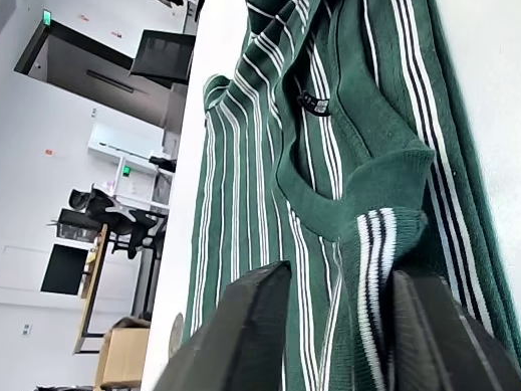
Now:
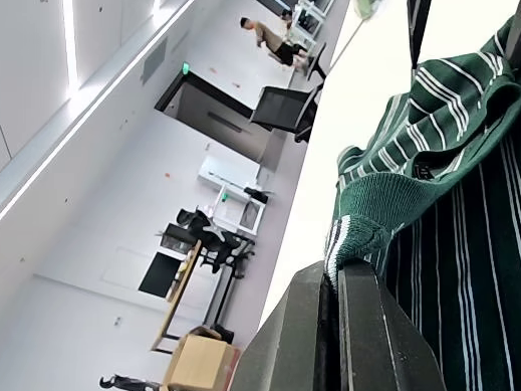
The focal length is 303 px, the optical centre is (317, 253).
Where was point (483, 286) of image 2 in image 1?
moved
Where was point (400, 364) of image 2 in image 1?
on the gripper
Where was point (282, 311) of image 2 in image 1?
on the gripper
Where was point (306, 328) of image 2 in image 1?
on the gripper
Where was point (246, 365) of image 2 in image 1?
on the gripper
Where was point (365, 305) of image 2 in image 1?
on the gripper
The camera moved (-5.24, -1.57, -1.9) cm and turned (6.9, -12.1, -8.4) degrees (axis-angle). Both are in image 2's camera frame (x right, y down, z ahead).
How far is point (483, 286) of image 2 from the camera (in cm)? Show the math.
In image 1: it moved, so can't triangulate
Estimated depth ≈ 15.5 cm
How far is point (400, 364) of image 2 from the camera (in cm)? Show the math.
In image 1: it moves with the camera, so can't triangulate
Estimated depth ≈ 5.6 cm
